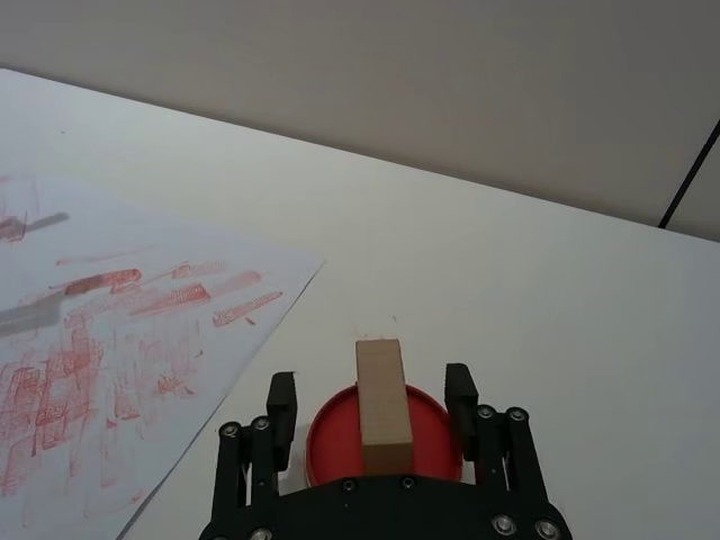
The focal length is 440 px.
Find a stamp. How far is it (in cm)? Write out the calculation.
Position in the image: (381, 422)
Edge pixels: (359, 408), (407, 404)
Apparent size = sqrt((407 - 359)^2 + (408 - 404)^2) = 48 px
Physical size: about 1.6 cm
Distance = focal length * physical size / apparent size = 440 * 1.6 / 48 = 14.7 cm
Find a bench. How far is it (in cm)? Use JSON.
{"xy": [518, 282], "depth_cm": 27.1}
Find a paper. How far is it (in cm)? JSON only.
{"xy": [114, 350], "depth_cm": 22.4}
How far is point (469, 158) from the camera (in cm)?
37.7
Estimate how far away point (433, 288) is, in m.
0.27
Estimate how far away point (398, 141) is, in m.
0.39
